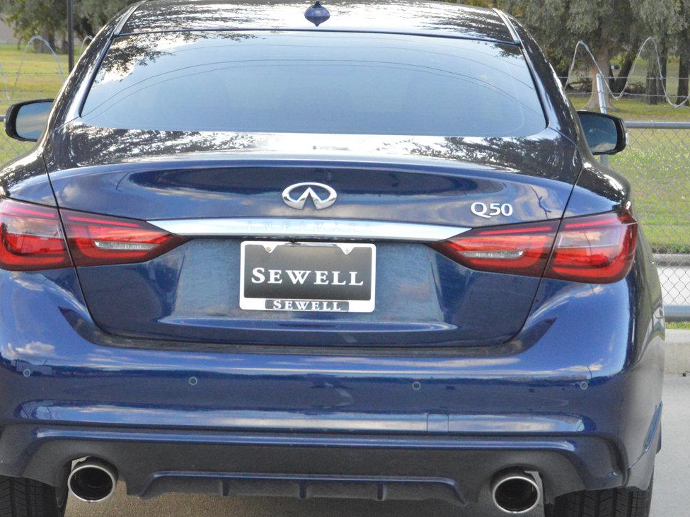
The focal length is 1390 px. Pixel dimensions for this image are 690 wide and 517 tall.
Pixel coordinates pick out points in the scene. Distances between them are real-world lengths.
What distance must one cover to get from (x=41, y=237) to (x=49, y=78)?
36159 mm

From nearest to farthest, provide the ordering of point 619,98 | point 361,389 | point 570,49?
1. point 361,389
2. point 619,98
3. point 570,49

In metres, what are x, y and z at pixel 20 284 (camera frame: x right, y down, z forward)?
(-0.88, 0.07, 3.72)

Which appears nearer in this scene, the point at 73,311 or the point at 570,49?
the point at 73,311

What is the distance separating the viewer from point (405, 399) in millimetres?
3613

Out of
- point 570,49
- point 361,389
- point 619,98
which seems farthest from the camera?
point 570,49

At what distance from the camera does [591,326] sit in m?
3.74

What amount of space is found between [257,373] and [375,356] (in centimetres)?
31

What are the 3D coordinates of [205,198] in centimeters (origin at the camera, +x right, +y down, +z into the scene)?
(-37, -16, 363)

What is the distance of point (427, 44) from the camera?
470 centimetres

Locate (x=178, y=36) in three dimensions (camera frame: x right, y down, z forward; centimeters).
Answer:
(-56, -75, 470)

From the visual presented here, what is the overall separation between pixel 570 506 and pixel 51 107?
7.30ft

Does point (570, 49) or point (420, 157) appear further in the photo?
point (570, 49)

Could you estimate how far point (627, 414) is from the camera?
3.80 meters

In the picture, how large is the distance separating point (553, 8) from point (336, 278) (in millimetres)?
38511

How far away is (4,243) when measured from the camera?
376 centimetres

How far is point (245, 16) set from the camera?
490 cm

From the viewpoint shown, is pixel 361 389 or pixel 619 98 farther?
pixel 619 98

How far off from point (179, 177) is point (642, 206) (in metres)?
7.41

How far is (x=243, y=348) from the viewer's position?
3.63 meters

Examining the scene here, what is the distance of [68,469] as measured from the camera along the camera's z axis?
3801 millimetres

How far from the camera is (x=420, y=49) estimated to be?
4654 millimetres

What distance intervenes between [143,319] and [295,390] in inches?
17.7
